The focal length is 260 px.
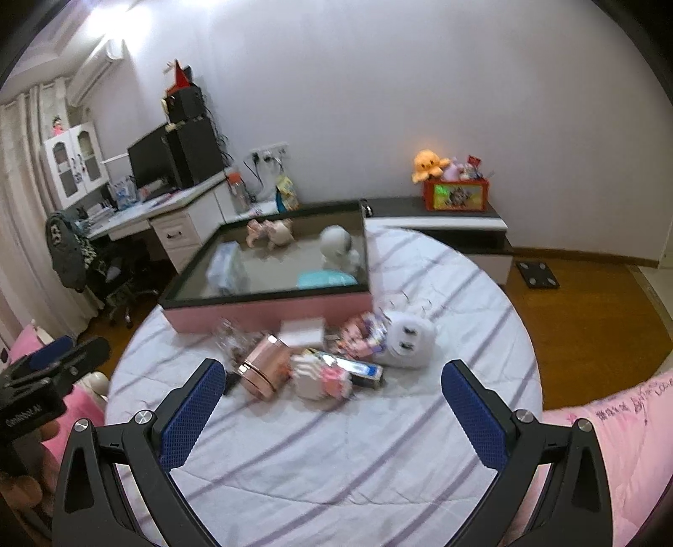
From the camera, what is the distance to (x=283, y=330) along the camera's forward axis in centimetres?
28.0

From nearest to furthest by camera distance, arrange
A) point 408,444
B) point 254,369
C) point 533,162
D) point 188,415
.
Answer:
1. point 188,415
2. point 408,444
3. point 254,369
4. point 533,162

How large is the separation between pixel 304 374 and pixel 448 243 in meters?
1.10

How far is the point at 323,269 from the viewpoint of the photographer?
1.146 feet

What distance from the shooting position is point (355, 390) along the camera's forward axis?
8.90 inches

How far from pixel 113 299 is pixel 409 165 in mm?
2336

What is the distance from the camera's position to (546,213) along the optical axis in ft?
3.86

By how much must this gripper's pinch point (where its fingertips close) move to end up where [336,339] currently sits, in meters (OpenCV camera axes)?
(0.004, 0.017, 0.141)

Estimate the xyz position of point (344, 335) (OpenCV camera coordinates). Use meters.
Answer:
(0.013, 0.048, 0.262)

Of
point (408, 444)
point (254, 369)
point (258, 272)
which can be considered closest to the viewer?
point (408, 444)

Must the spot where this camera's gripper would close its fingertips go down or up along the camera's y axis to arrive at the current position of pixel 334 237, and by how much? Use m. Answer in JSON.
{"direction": "up", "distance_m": 0.099}

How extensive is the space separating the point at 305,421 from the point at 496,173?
5.040 feet

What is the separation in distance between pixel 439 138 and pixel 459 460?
1416 mm

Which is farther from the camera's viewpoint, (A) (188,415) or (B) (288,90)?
(B) (288,90)

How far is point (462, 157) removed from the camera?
114.7cm

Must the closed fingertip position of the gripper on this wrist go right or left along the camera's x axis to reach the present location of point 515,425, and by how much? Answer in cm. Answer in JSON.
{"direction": "right", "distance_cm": 5.5}

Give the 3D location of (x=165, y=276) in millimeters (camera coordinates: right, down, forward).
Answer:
(-1456, -104, 1945)

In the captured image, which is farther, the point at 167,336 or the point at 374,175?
the point at 374,175

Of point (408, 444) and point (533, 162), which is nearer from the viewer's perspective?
point (408, 444)

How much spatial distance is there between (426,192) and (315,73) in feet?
2.83

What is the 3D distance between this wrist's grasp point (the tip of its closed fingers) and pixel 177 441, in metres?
0.09

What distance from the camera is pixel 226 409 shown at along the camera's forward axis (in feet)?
0.74

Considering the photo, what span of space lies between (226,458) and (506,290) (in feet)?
4.82

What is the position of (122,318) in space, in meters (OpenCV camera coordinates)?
(-1.724, 0.249, 1.615)

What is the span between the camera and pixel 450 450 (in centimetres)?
16.1

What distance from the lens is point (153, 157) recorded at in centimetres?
127.3

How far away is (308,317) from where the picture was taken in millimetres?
285
